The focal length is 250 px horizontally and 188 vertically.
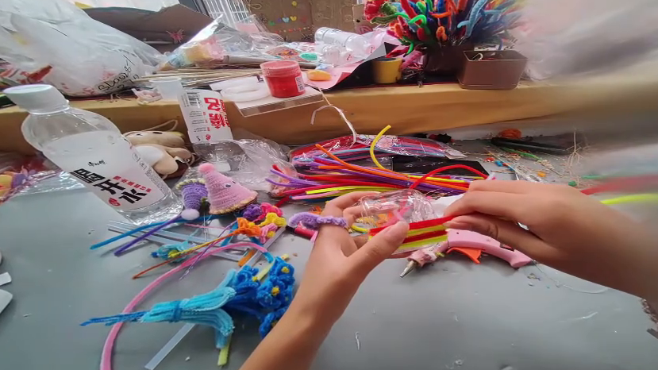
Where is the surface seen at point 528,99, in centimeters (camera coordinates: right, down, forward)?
(38.1, -21.7, 42.2)

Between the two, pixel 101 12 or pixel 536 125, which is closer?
pixel 536 125

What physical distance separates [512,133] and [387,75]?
0.337 meters

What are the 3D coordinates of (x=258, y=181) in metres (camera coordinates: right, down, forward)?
(-0.103, -0.007, 0.399)

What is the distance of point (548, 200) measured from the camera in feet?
0.383

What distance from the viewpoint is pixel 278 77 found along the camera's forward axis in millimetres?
385

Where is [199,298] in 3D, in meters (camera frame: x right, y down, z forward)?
(-0.108, 0.128, 0.239)

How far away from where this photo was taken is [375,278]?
0.891 ft

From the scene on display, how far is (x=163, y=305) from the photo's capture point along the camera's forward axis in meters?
0.238

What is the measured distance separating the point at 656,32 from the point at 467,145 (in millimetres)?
464

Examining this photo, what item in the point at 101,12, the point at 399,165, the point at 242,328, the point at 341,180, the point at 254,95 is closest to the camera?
the point at 242,328

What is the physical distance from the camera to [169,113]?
0.492 m

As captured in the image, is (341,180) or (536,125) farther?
(536,125)

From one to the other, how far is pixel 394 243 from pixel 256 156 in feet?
1.014

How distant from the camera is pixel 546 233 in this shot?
0.115 meters

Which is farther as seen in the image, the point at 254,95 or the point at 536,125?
the point at 536,125

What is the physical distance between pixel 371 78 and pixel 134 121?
45.5 centimetres

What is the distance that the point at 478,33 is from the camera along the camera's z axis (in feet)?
1.442

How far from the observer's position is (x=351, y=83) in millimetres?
504

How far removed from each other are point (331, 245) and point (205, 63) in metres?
0.613

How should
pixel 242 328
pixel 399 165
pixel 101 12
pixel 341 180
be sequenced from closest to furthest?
pixel 242 328 → pixel 341 180 → pixel 399 165 → pixel 101 12

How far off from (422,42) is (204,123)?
0.431 meters

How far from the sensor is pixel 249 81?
44.8cm
